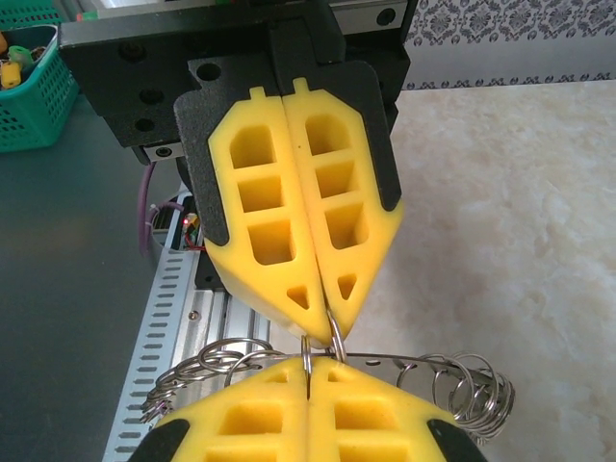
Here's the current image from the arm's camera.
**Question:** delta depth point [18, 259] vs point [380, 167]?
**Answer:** 336 millimetres

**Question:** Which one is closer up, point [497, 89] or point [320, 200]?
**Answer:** point [320, 200]

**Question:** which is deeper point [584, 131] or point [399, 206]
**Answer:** point [584, 131]

